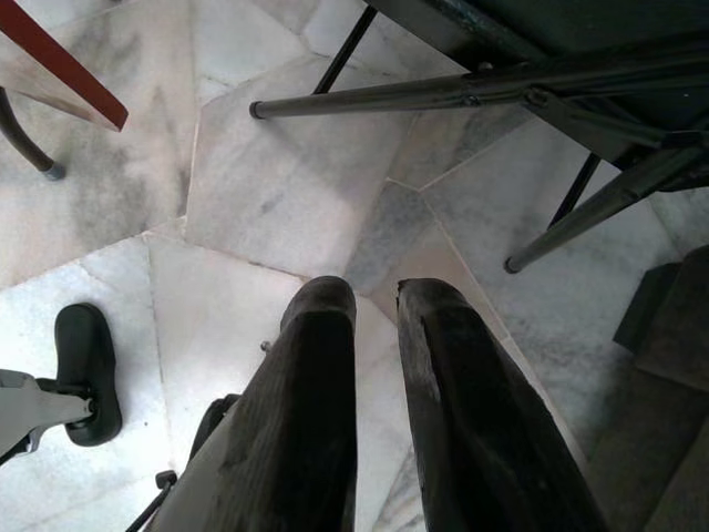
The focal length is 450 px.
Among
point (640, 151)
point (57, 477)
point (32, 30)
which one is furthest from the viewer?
point (57, 477)

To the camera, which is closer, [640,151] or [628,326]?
[640,151]

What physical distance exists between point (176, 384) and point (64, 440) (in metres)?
0.17

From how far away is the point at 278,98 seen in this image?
2.175ft

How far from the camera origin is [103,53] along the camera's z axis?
0.65m

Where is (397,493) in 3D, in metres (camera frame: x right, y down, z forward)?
(0.069, 0.345, 0.665)

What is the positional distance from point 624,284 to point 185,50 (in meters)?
0.75

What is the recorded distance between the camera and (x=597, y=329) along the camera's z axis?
68.4cm

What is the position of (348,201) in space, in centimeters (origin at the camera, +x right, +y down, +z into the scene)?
(-0.4, -8.9, 66.6)

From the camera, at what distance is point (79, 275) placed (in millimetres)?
641

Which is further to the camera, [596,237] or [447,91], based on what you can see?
[596,237]

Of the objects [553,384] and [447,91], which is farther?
[553,384]

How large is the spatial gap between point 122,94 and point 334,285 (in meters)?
0.69

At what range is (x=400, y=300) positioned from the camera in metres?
0.10

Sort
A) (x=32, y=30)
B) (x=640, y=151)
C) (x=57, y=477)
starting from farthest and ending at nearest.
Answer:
1. (x=57, y=477)
2. (x=640, y=151)
3. (x=32, y=30)

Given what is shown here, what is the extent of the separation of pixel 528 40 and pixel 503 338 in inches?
19.15

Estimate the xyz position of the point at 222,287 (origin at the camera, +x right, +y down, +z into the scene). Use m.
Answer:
(-0.186, 0.038, 0.652)

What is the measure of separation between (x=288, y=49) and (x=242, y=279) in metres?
0.35

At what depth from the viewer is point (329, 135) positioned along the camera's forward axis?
666 millimetres

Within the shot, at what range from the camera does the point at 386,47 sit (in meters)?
0.68

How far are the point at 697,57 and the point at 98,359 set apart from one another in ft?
2.23

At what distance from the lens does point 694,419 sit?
0.47 m

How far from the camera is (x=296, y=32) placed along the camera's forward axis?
66.6 centimetres
